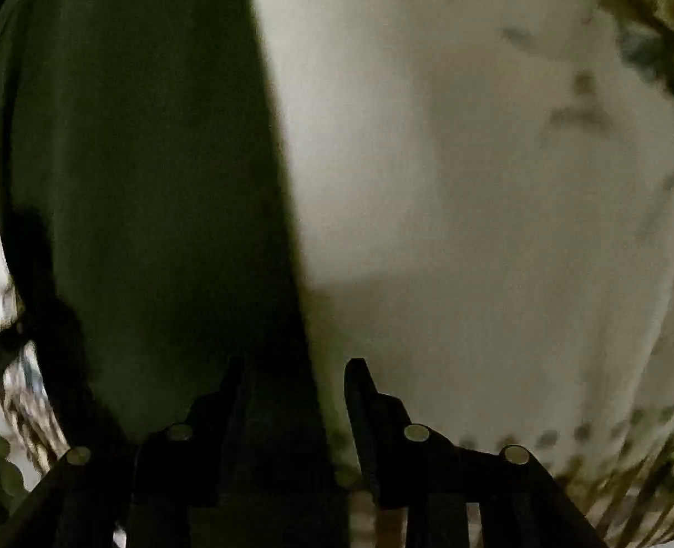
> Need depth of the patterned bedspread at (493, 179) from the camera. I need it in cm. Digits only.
11.8
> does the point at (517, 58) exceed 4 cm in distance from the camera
yes
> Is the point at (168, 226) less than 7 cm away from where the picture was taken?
no
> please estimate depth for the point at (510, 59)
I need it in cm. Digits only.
10.5
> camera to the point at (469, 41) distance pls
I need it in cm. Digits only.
10.8
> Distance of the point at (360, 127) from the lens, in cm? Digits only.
12.6
